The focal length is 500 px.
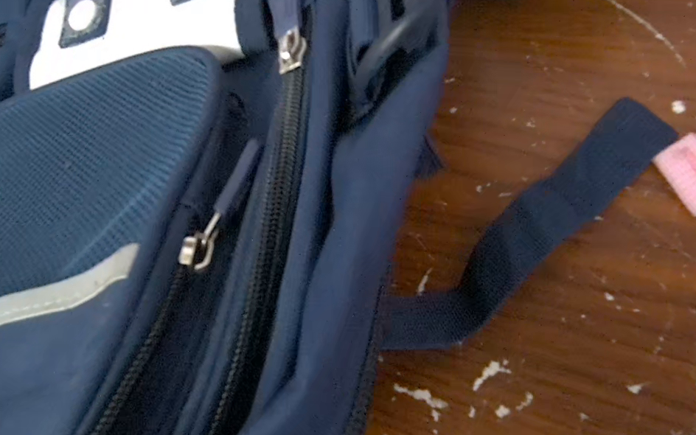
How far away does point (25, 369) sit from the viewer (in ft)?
0.382

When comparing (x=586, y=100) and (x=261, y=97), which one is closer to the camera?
(x=261, y=97)

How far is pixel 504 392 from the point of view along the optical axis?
21.0 cm

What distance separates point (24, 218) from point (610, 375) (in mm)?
220

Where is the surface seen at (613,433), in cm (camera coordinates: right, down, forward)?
(10.2, 7.9, 19.4)

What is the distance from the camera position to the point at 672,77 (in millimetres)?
217

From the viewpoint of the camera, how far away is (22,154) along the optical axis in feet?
0.526

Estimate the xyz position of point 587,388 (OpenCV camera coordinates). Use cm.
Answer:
(9.6, 6.5, 20.3)

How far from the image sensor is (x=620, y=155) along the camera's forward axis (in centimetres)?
21.0

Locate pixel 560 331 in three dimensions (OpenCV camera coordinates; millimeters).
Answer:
(89, 46, 214)

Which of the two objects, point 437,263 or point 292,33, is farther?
point 437,263

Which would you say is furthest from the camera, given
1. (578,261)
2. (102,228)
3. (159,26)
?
(578,261)

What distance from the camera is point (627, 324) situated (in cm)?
20.7

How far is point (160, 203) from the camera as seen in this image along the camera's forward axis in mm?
128

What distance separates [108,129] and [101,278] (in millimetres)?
49

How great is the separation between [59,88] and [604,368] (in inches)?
8.92

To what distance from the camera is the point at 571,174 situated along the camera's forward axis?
21.1cm

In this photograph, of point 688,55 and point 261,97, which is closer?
point 261,97

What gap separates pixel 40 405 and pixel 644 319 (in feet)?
0.703

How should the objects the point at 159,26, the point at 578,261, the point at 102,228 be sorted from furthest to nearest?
1. the point at 578,261
2. the point at 159,26
3. the point at 102,228

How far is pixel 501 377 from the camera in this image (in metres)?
0.212

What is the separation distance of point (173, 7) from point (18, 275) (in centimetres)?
10.1

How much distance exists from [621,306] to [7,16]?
29.9cm
